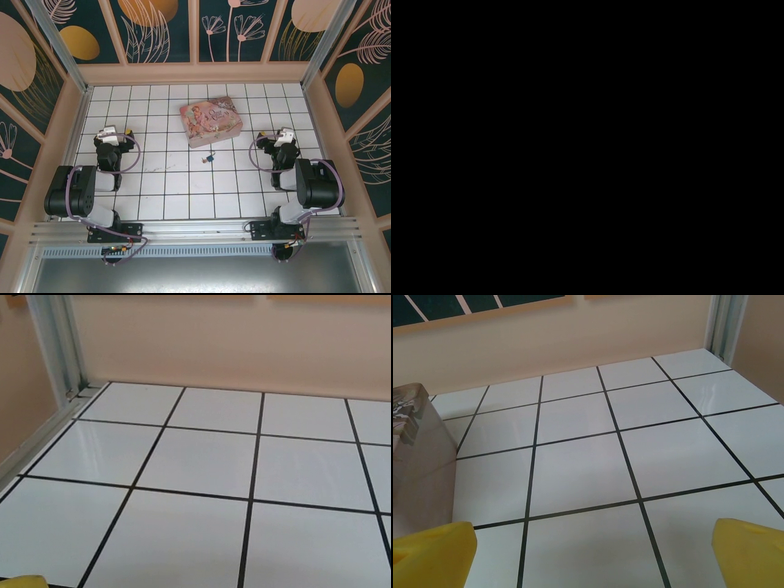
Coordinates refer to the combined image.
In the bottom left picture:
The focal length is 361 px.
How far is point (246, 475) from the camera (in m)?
0.317
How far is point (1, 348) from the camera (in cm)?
38.2
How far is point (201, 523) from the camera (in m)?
0.270
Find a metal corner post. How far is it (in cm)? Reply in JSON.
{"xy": [47, 320], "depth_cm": 44.0}
